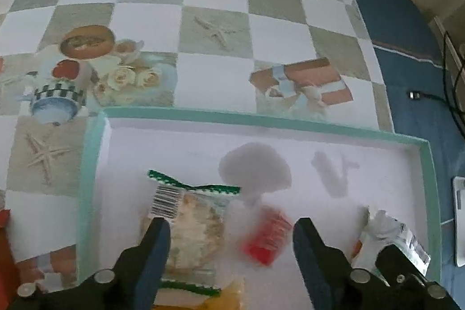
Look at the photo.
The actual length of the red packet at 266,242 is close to 40 millimetres.
